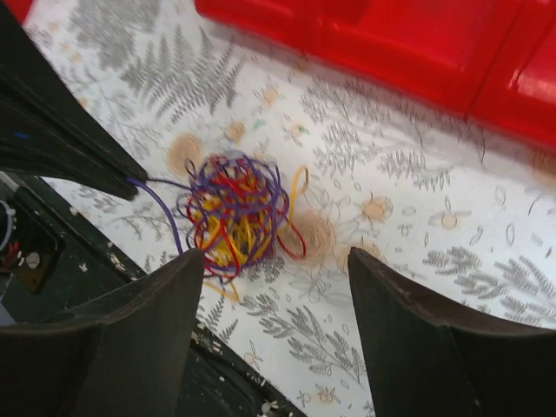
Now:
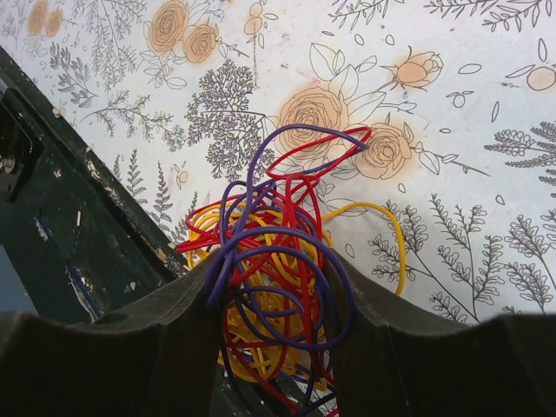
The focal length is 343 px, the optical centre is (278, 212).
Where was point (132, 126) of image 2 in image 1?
[159, 232]
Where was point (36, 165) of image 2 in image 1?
[59, 259]
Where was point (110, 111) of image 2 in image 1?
[137, 218]
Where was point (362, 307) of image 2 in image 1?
on the gripper
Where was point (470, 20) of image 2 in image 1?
[406, 180]
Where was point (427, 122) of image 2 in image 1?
[387, 244]
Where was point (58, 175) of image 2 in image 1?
[84, 268]
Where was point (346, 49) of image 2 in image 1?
[329, 190]
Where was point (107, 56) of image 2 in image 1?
hidden
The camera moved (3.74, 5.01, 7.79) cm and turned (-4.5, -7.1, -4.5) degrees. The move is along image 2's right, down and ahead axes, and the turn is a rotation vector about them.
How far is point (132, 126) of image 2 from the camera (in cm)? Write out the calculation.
Same point in image 1: (159, 232)
Lens distortion: small
Corrected for the turn = (159, 232) rotated by (4.5, 7.1, 4.5) degrees = (205, 197)
Disparity in x = 205 - 132 = 73 px
Pixels from centre = 205 - 278 = -73 px
Depth = (focal length × move right - pixels from centre × move ahead) / disparity = (343 × 3.74 - (-73) × 7.79) / 73 = (1282.82 - (-568.67)) / 73 = 1851.49 / 73 = 25.4 cm
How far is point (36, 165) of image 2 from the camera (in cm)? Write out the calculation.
Same point in image 1: (59, 259)
Lens distortion: small
Corrected for the turn = (59, 259) rotated by (4.5, 7.1, 4.5) degrees = (114, 215)
Disparity in x = 114 - 36 = 78 px
Pixels from centre = 114 - 278 = -164 px
Depth = (focal length × move right - pixels from centre × move ahead) / disparity = (343 × 3.74 - (-164) × 7.79) / 78 = (1282.82 - (-1277.56)) / 78 = 2560.38 / 78 = 32.8 cm
